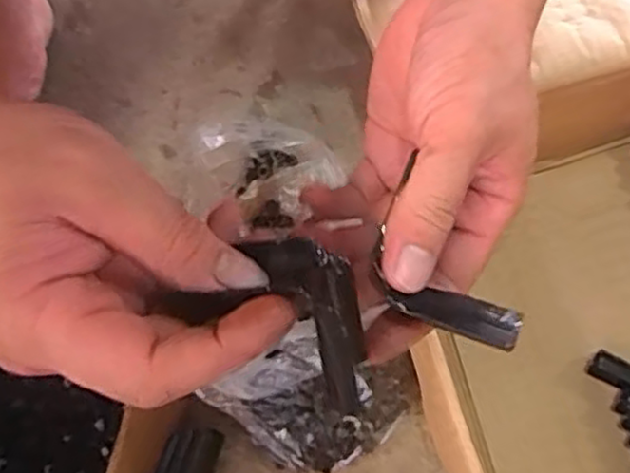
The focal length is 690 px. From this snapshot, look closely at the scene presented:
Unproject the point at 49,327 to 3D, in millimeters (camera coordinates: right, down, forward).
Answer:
(-77, 25, 232)

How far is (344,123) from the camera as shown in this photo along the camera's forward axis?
545 mm

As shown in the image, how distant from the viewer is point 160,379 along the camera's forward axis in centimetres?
23.1

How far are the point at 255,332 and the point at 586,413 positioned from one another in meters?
0.308

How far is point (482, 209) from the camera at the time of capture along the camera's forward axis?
0.289m

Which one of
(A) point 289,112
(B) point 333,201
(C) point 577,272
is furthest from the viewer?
(A) point 289,112

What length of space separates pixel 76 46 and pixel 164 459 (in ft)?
1.097

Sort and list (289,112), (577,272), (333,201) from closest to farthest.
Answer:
(333,201) → (577,272) → (289,112)

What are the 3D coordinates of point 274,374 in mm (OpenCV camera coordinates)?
(-21, 84, 463)

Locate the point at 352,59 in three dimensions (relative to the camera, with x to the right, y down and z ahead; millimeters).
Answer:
(33, -146, 554)

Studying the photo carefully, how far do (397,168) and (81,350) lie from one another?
0.515ft

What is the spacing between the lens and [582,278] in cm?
47.4

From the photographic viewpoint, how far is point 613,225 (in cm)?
48.2

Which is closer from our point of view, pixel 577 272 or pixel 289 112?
pixel 577 272

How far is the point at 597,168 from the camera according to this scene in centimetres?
49.5

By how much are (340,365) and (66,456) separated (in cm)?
29.8

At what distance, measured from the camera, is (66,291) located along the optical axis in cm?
23.5

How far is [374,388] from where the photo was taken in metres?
0.465

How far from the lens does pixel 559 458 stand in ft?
1.490

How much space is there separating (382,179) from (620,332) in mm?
241

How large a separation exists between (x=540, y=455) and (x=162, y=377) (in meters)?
0.313

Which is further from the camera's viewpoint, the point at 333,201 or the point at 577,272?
the point at 577,272
